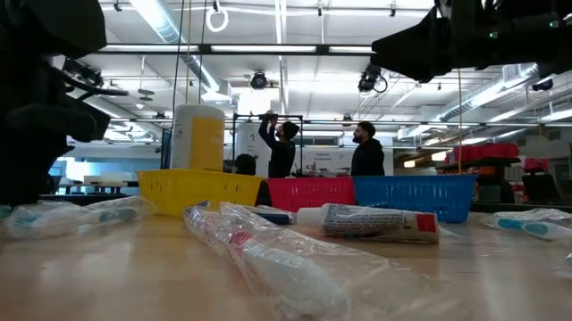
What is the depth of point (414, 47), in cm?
34.8
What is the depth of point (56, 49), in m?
0.272
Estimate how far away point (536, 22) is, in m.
0.331
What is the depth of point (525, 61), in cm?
35.4
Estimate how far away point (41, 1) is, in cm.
23.6
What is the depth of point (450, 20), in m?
0.294
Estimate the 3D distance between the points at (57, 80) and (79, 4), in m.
0.093
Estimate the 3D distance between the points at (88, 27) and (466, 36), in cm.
36.2
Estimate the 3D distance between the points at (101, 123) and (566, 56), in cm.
54.2
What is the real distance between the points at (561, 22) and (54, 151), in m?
0.560
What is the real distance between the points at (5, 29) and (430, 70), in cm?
51.1
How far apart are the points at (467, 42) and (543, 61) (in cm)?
14.3
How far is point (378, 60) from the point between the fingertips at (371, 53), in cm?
2.9
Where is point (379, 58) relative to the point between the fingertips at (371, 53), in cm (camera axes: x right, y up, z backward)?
1.9, 0.1, -2.3
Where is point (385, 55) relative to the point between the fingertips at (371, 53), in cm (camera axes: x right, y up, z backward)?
2.7, 0.4, -2.2
